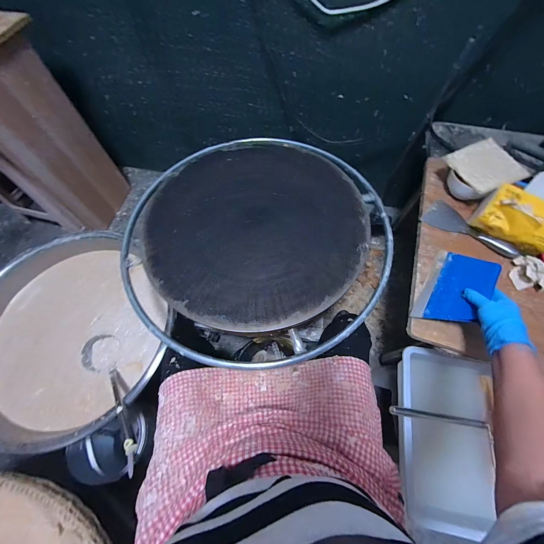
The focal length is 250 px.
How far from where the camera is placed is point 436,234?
2.109ft

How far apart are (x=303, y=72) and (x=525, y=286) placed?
0.911 metres

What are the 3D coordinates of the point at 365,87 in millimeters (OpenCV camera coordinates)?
(326, -642, 868)

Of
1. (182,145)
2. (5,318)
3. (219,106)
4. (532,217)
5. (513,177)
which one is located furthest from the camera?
(182,145)

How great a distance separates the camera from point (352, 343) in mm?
589

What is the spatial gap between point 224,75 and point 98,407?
116.7 cm

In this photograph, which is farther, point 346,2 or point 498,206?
point 346,2

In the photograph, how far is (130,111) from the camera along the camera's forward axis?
1154 millimetres

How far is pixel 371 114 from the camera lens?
3.092 feet

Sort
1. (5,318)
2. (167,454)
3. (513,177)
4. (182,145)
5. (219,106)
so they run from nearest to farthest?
(167,454), (513,177), (5,318), (219,106), (182,145)

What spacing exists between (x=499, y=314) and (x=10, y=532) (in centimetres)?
104.4

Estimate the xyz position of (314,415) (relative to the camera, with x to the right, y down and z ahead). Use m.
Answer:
(0.085, 0.285, 0.497)

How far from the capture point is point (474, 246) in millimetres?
627

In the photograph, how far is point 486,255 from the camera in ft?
2.036

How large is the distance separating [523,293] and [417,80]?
0.721m

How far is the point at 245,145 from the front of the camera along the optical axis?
2.594ft

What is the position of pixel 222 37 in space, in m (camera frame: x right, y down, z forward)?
(-0.165, -0.776, 0.829)

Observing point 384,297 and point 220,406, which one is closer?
point 220,406

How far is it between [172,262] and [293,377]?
39.8 centimetres

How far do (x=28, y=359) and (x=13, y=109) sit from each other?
77.5cm

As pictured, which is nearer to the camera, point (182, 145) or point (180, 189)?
point (180, 189)

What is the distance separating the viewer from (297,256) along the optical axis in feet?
1.972

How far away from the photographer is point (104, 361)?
0.735 metres
